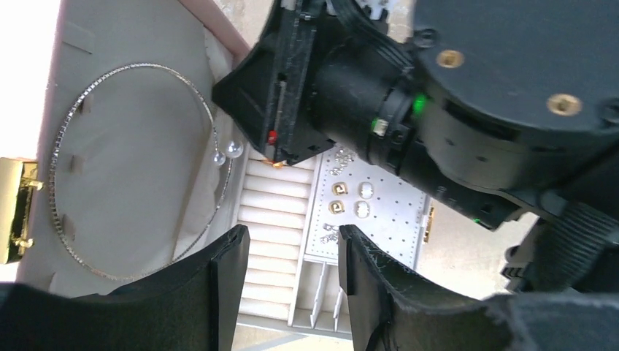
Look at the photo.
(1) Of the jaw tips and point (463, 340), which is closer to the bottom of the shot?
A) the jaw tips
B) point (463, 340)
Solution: B
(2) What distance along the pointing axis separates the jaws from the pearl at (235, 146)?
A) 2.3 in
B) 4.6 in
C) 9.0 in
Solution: B
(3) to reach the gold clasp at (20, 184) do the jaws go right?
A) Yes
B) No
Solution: B
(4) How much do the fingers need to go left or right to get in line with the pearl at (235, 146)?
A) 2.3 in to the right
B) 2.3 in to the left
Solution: B
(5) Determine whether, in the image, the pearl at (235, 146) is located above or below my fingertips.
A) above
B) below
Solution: A
